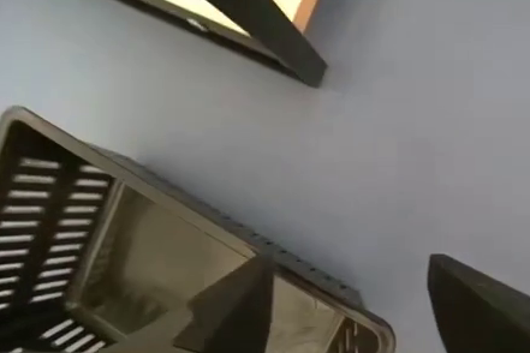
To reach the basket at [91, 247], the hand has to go left.
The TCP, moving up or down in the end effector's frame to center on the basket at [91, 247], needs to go 31 millimetres down.
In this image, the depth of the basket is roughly 191 millimetres.
